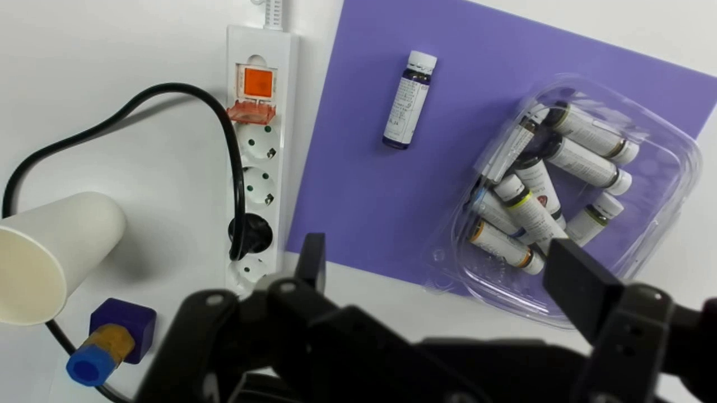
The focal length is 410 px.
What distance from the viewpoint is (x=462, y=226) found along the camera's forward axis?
1.281ft

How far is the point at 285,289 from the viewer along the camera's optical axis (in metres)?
0.114

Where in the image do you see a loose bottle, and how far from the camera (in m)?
[408, 103], 0.334 m

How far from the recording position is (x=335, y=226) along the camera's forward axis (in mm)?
400

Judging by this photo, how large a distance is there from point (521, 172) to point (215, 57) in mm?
277

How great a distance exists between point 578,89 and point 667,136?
0.094 m

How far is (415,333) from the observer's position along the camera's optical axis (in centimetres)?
44.5

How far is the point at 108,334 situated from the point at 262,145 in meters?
0.239

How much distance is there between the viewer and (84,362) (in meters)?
0.369

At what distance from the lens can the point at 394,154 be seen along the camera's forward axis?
14.64 inches

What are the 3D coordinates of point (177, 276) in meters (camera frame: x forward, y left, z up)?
(0.425, 0.189, -0.075)

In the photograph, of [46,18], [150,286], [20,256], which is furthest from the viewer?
[150,286]

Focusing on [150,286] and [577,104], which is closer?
[577,104]

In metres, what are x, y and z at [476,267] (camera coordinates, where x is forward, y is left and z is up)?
(0.406, -0.114, -0.063)

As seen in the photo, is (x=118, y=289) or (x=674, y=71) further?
(x=118, y=289)

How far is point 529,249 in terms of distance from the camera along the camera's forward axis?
1.270 feet

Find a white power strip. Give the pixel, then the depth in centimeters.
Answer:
(260, 151), 34.8 centimeters

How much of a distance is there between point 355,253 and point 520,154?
0.180 metres

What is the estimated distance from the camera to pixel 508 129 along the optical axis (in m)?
0.346
